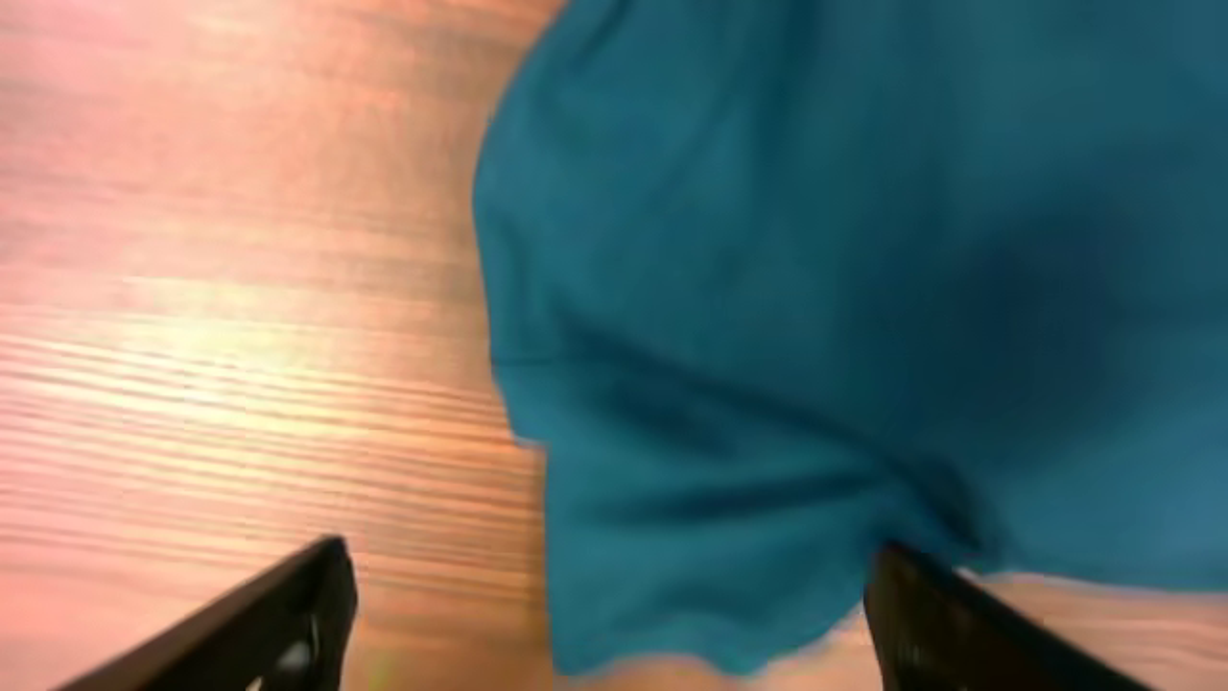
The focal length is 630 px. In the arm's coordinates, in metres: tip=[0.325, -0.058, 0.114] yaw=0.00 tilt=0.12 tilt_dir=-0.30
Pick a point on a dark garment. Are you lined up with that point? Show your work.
Dark garment: pixel (854, 210)
Going straight down, the gripper lands at: (569, 267)
Error right in the picture ≈ 0.096 m
Error up in the picture ≈ 0.018 m
Picture right, in the arm's axes = (cos(yaw), sin(yaw)) = (cos(0.00), sin(0.00)) = (1.000, 0.000)
Picture up, in the arm's axes = (-sin(yaw), cos(yaw)) = (0.000, 1.000)
Move = error right · picture right + error up · picture up = 0.096 · (1.000, 0.000) + 0.018 · (0.000, 1.000) = (0.096, 0.018) m
Goal = tip + move = (0.325, -0.058) + (0.096, 0.018) = (0.421, -0.040) m
Distance to move = √(0.096² + 0.018²) = 0.098 m
Lined up (within 0.02 m)? 0.098 ≥ 0.02, so no
